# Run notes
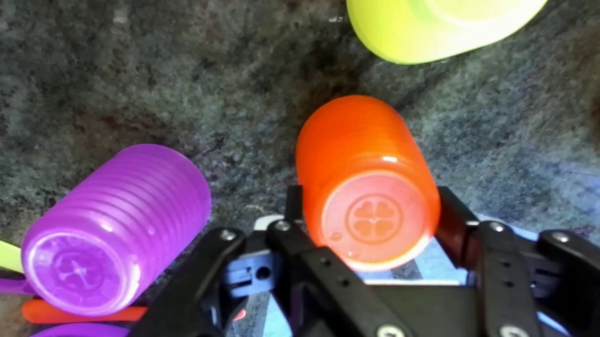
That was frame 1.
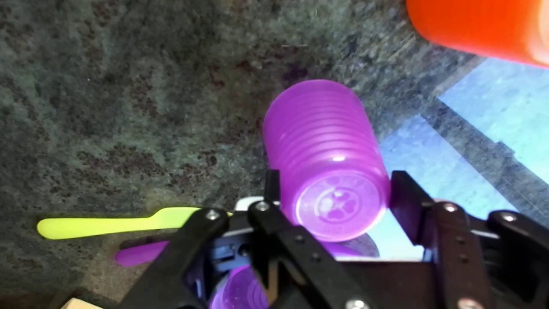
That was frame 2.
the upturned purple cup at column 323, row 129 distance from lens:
16.2 cm
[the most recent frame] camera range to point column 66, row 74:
20.1 cm
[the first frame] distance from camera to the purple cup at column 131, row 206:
16.9 cm
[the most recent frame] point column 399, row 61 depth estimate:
20.8 cm
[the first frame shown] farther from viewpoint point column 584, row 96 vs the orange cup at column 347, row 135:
point column 584, row 96
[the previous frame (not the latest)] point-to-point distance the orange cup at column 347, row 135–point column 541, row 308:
9.9 cm
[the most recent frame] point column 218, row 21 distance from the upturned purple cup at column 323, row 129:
9.4 cm
